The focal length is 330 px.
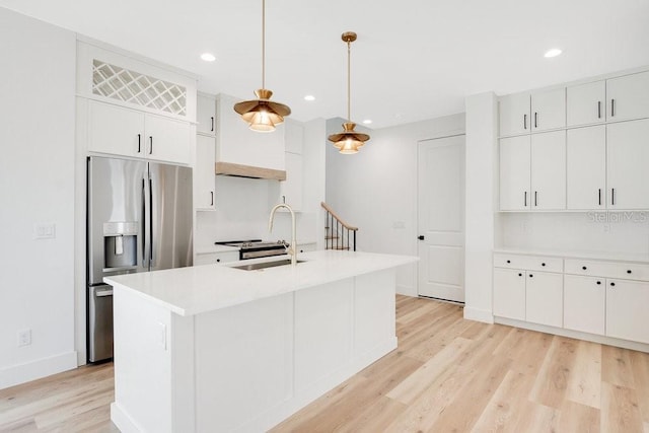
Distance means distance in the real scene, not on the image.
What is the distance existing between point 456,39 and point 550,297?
9.32 feet

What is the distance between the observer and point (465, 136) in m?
4.35

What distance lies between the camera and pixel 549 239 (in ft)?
13.2

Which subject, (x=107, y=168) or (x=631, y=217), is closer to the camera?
(x=107, y=168)

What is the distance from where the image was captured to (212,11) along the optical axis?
2.43 meters

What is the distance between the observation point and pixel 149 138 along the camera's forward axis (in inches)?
127

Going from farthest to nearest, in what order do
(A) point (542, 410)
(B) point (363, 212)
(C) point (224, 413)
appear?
(B) point (363, 212) → (A) point (542, 410) → (C) point (224, 413)

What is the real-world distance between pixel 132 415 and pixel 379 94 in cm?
384

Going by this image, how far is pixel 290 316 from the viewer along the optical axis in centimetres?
214

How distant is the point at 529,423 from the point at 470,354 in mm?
1043

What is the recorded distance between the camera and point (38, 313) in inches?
102

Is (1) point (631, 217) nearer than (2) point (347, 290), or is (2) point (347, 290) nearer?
(2) point (347, 290)

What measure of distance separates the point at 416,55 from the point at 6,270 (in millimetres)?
3743

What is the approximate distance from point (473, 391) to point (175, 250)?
286cm

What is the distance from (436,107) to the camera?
4.54 meters

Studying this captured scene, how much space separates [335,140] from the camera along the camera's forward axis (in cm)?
271

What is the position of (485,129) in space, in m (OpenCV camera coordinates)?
(1.94, -1.05, 4.02)

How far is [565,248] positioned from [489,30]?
270 centimetres

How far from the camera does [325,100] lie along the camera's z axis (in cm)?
429

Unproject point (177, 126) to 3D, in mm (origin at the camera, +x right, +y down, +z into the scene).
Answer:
(-1510, -930, 3428)

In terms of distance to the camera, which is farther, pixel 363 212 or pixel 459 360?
pixel 363 212

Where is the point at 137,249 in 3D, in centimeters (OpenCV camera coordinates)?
(-172, 31, 305)

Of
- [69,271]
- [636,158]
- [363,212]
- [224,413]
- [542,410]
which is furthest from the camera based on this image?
[363,212]
